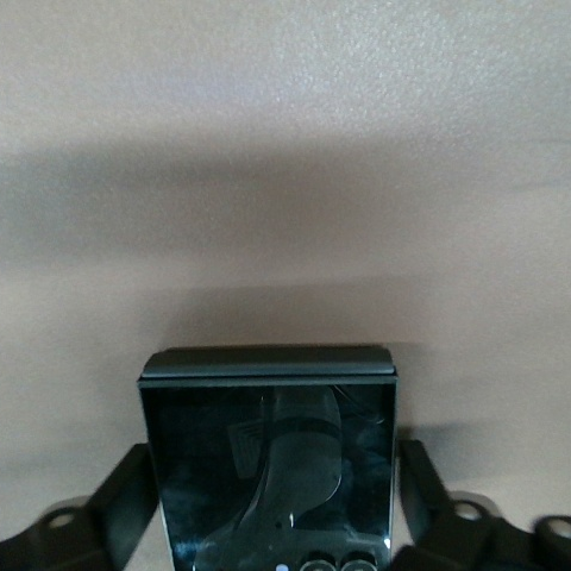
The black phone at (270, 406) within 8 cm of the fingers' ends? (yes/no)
Yes.
